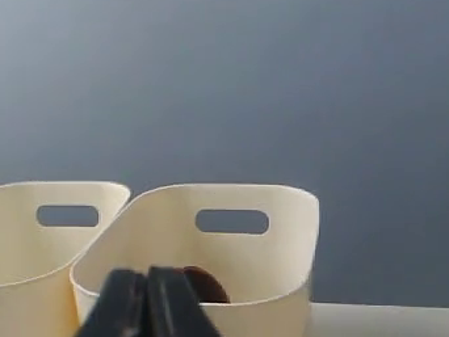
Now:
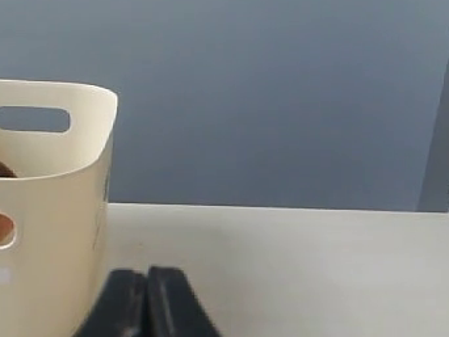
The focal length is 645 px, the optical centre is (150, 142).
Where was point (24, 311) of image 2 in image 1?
out of view
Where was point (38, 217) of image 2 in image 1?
out of view
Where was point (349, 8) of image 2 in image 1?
out of view
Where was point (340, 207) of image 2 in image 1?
out of view
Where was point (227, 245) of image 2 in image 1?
out of view
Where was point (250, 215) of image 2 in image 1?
out of view
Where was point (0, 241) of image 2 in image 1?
out of view
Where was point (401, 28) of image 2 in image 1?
out of view
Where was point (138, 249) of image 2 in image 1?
out of view
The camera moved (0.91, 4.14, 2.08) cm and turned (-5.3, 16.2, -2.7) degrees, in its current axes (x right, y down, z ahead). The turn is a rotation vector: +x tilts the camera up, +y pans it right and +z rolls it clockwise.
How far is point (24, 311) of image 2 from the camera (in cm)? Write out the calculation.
Match in image 1: out of view, so can't triangulate
Estimated depth ≈ 44.0 cm
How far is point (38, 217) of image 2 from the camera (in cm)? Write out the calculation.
Match in image 1: out of view, so can't triangulate
Estimated depth ≈ 41.4 cm
